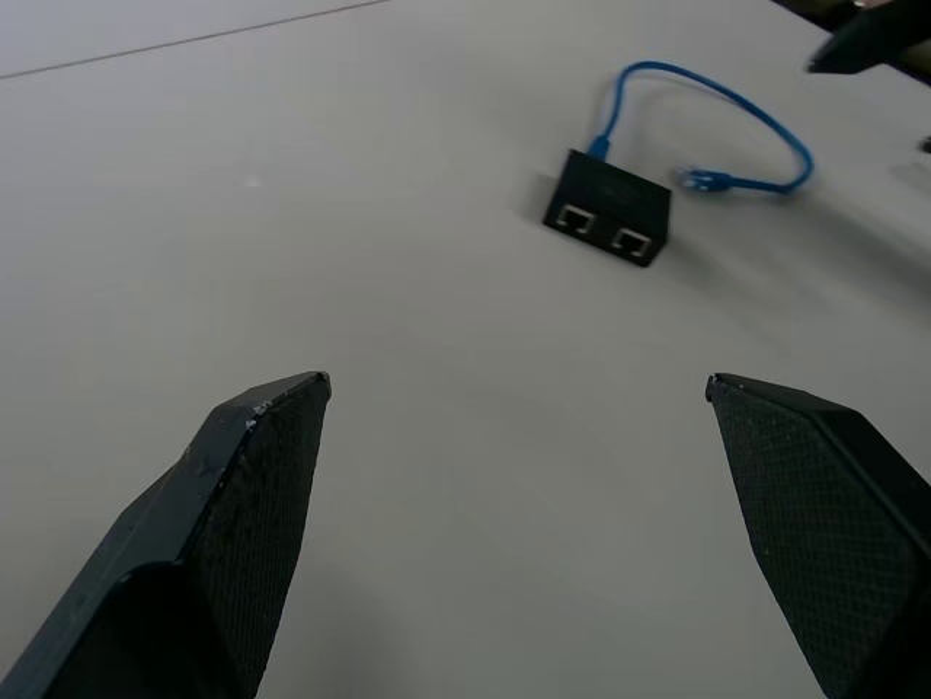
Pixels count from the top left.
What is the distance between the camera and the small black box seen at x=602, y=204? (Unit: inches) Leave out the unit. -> 9.2
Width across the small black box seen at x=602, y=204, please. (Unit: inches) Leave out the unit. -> 1.9
